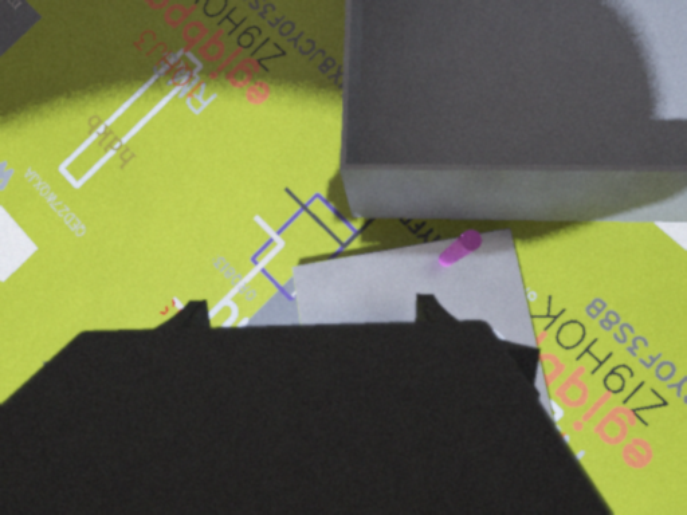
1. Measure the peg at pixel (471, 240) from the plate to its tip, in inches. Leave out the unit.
2.3
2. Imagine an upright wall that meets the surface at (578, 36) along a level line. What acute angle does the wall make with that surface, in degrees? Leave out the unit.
90
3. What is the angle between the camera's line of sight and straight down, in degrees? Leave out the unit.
8
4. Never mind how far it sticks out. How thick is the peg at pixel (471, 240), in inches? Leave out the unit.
0.3
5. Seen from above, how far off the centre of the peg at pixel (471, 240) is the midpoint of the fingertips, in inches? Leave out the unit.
2.4
